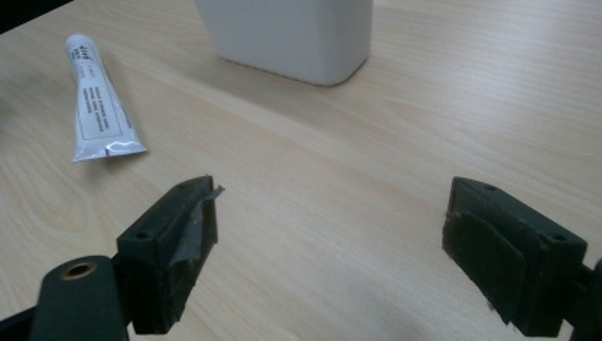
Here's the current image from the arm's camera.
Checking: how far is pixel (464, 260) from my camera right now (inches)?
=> Approximately 3.3 in.
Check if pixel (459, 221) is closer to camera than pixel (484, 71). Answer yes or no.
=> Yes.
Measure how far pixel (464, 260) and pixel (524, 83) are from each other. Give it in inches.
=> Approximately 8.0 in.
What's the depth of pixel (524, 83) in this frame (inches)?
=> Approximately 8.9 in.
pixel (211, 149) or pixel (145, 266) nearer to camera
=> Pixel (145, 266).
